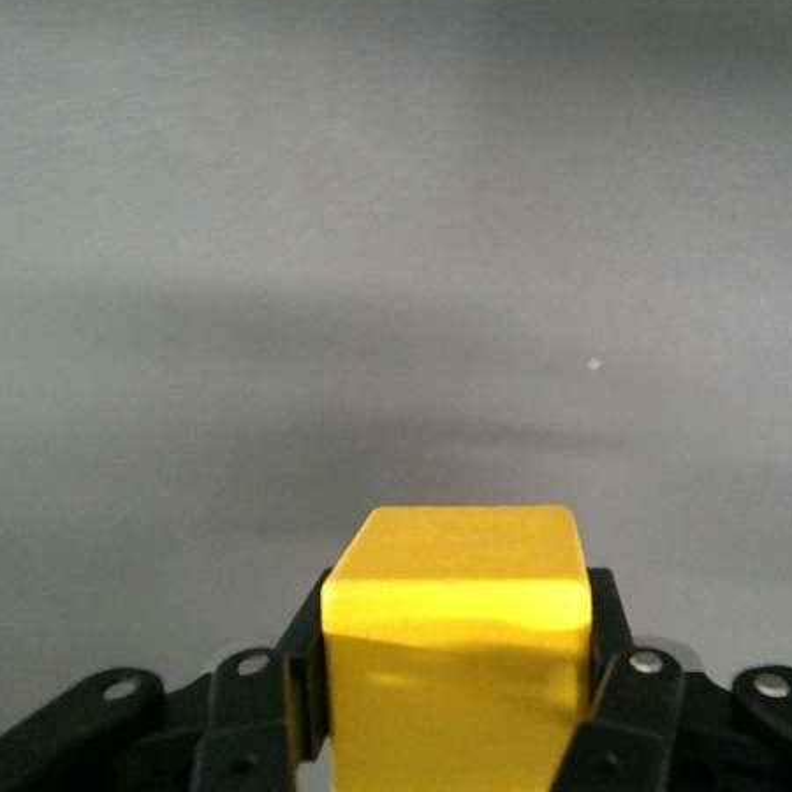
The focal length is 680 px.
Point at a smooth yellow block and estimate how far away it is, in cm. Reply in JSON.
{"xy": [454, 608], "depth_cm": 11.7}
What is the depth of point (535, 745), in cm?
11.9
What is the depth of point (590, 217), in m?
0.28
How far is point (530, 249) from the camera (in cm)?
28.1
